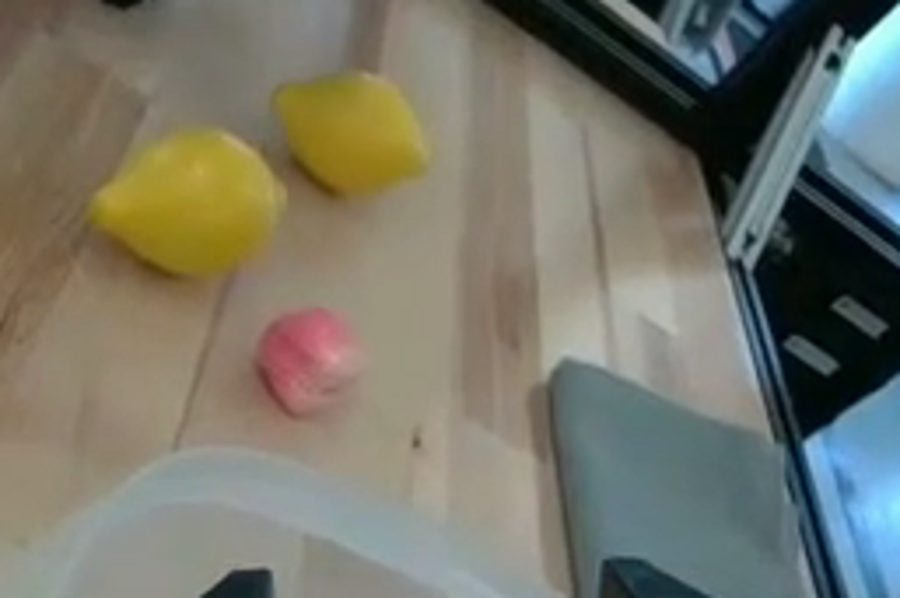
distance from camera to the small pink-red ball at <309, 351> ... 12.9 in.
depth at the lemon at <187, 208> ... 12.7 in.
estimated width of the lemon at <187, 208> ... 1.8 in.
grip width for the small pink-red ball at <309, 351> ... 1.2 in.
